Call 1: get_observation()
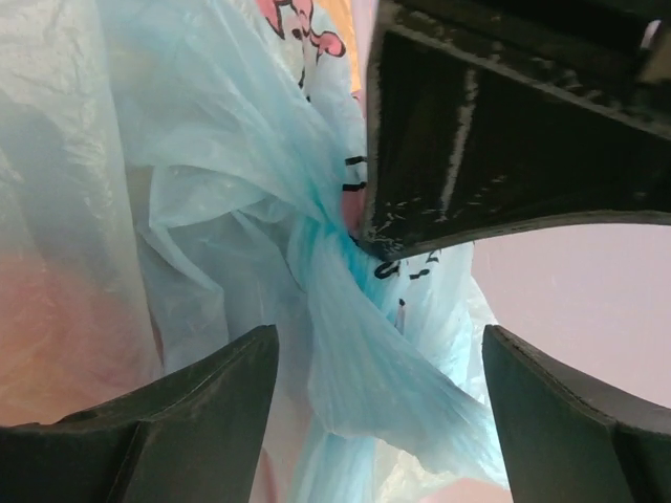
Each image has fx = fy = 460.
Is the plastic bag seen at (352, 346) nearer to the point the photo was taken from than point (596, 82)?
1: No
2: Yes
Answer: 1
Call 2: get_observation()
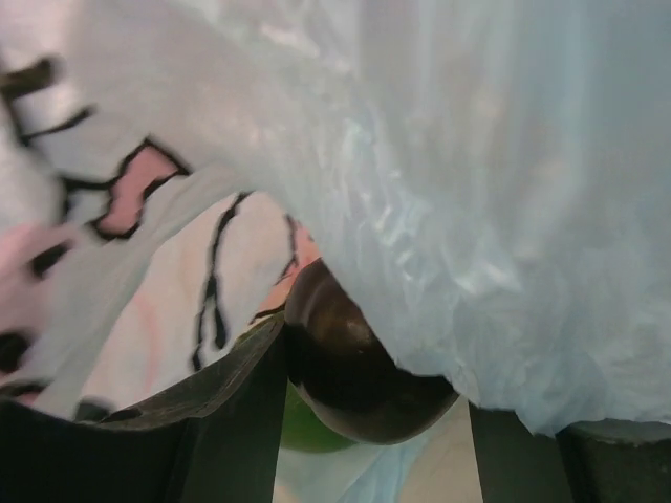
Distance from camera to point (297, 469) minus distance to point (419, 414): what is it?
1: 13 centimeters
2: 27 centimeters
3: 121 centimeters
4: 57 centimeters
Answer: 1
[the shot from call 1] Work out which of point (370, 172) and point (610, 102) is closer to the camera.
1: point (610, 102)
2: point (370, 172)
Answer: 1
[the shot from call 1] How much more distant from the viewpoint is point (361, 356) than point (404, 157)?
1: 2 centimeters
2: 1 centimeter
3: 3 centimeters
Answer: 3
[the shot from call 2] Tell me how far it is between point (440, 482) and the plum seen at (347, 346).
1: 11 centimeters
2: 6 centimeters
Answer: 1
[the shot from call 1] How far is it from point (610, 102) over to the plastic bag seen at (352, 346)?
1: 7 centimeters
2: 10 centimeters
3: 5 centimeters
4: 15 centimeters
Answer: 2
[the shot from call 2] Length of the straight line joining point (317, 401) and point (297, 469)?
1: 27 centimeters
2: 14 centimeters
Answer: 2
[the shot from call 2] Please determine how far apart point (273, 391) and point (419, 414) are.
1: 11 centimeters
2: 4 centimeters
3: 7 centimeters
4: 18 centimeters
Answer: 2
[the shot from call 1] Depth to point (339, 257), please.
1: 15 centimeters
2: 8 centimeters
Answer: 1
